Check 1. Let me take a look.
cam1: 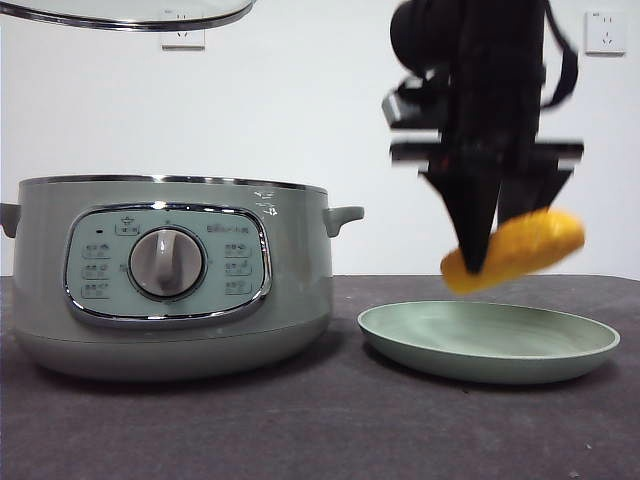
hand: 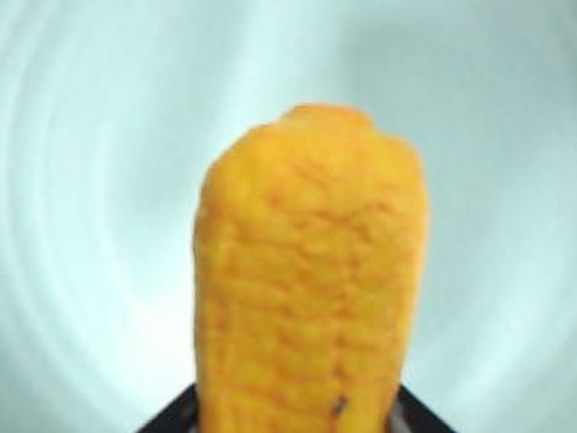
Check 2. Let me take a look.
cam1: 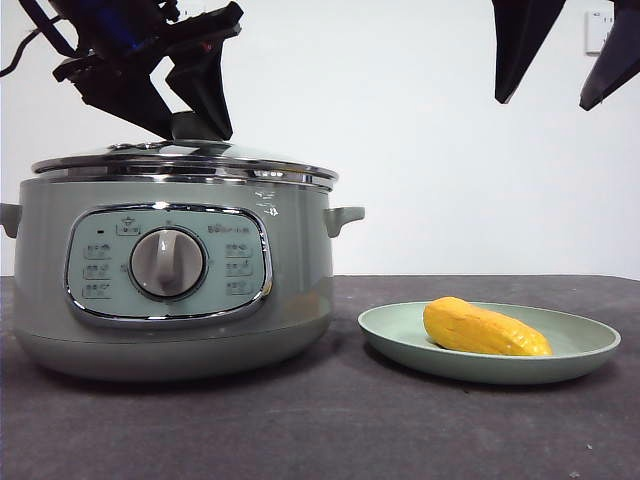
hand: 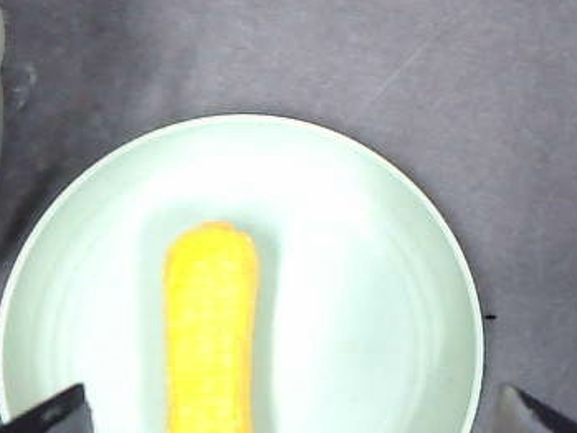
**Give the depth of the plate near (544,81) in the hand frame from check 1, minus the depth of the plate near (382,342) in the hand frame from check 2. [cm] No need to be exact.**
-14

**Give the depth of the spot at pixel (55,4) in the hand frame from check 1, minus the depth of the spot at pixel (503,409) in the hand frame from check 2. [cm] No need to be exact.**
5

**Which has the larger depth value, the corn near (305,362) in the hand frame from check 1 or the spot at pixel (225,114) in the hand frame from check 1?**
spot at pixel (225,114) in the hand frame from check 1

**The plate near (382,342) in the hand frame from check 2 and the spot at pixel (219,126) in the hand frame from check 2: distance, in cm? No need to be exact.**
12

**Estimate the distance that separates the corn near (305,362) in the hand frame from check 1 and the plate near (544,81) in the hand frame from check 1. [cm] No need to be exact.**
13

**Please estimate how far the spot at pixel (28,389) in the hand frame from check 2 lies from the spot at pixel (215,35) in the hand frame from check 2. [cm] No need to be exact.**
20

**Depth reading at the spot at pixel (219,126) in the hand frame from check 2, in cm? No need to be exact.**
34

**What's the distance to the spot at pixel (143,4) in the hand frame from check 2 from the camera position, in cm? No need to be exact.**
39

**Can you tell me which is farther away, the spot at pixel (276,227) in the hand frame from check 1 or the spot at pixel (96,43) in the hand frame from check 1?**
spot at pixel (96,43) in the hand frame from check 1

